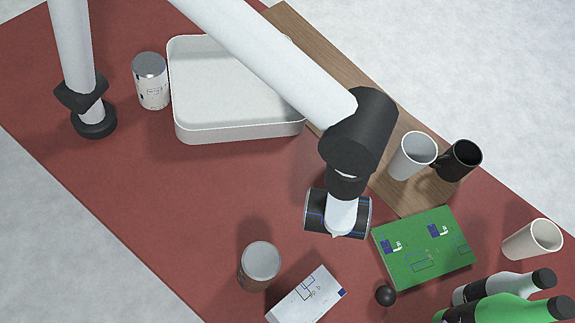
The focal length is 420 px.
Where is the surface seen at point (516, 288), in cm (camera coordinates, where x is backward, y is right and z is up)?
(-68.5, 37.2, -20.6)

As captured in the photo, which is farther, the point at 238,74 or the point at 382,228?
the point at 238,74

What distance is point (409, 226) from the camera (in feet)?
2.895

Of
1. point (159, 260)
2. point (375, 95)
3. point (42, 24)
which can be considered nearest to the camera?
point (375, 95)

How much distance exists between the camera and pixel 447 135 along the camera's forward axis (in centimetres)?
186.4

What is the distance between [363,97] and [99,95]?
1.827ft

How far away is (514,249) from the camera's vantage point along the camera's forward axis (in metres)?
0.872

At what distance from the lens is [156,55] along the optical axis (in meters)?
0.838

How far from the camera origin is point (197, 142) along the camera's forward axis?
0.890 metres

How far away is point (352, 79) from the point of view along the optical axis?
1.055m

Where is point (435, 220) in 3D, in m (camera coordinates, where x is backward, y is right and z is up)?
(-0.899, 0.315, -0.126)

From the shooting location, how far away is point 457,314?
2.398 feet

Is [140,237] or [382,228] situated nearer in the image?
[140,237]

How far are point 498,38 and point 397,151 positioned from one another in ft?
5.645

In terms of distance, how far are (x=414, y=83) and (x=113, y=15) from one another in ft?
4.556

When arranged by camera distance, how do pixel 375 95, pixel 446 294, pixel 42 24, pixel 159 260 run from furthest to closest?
pixel 42 24, pixel 446 294, pixel 159 260, pixel 375 95

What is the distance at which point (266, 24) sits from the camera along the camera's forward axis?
412mm

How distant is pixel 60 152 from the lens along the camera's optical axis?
0.841 meters

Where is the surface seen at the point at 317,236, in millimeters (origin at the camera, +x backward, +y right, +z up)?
(-853, 60, -152)

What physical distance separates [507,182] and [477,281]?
1190 millimetres

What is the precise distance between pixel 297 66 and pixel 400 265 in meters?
0.566

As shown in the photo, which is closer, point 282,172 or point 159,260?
point 159,260

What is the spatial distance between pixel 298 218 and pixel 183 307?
70.6 cm
